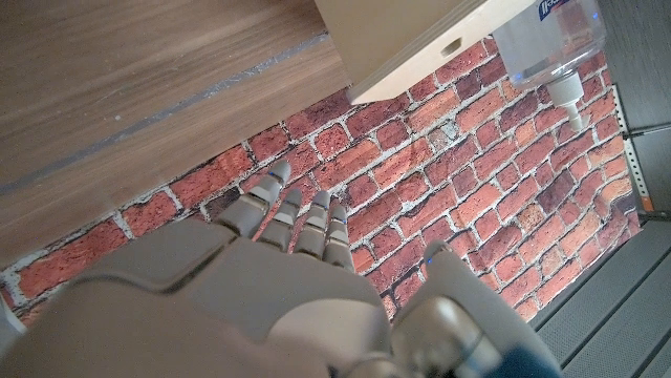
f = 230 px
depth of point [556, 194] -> That's 74.2 cm.
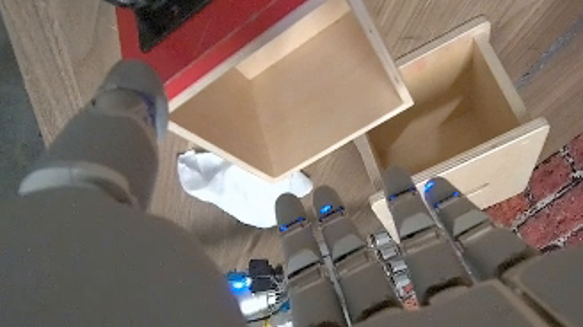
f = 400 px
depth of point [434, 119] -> That's 43.6 cm.
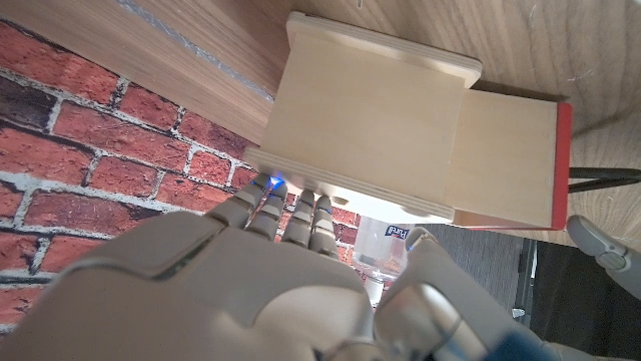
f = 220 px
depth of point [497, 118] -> That's 17.0 cm.
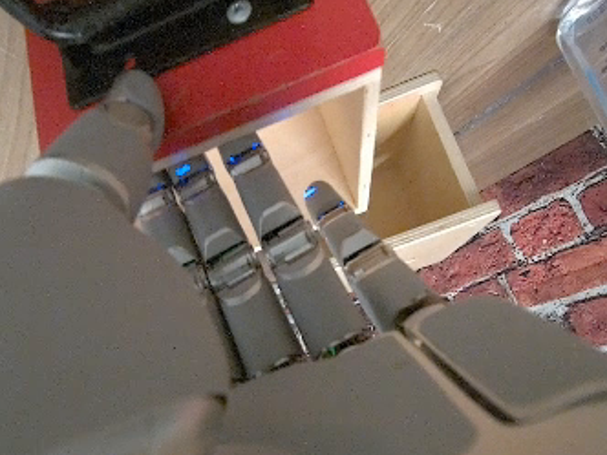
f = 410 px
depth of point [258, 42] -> That's 13.0 cm.
